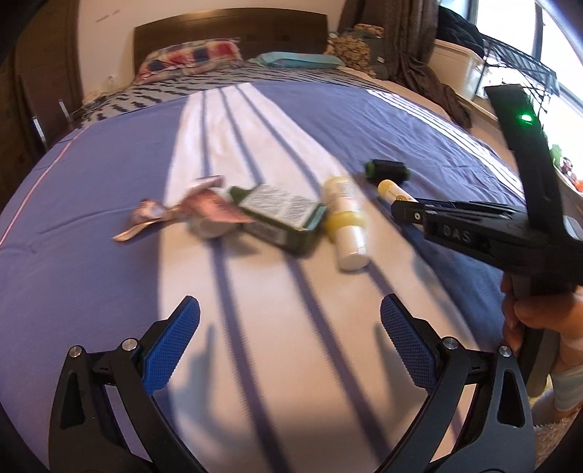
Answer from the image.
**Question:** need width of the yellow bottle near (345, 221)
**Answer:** approx. 3.1 cm

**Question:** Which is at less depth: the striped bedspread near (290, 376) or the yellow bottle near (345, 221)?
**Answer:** the striped bedspread

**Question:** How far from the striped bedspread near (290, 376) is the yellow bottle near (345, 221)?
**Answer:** approx. 11.2 cm

